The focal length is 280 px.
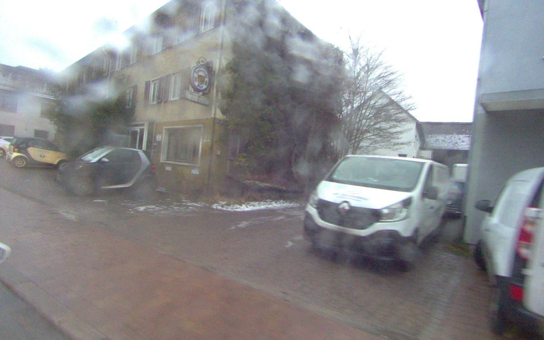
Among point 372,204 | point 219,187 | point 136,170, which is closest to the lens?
point 372,204

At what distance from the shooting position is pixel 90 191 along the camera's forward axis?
26.7ft

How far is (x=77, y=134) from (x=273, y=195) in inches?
424

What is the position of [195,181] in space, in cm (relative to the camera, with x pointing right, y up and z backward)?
(-312, -14, -1115)

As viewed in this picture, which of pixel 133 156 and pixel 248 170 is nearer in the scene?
pixel 133 156

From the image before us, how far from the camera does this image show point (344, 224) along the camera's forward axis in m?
4.48

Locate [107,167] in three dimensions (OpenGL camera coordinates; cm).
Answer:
(-502, 29, -846)

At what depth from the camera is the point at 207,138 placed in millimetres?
10816

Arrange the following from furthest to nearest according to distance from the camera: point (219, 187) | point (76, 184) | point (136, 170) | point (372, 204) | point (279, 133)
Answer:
point (279, 133), point (219, 187), point (136, 170), point (76, 184), point (372, 204)

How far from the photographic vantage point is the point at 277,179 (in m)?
12.7

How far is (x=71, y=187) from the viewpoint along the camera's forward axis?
7.90m

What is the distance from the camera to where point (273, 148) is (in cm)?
1273

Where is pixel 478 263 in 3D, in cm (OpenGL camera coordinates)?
(418, -170, -570)

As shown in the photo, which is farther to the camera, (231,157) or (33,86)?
(33,86)

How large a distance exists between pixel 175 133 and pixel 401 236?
1113 cm

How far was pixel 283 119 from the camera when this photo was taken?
13095 millimetres

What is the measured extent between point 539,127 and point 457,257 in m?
3.15

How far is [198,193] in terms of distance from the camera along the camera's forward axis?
34.0 feet

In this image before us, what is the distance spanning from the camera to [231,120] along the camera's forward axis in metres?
10.8

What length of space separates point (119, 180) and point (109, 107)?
7255 millimetres

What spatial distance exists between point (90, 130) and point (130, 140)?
1.88 meters

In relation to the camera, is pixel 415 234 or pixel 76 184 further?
pixel 76 184

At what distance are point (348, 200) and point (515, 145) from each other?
4.46 m
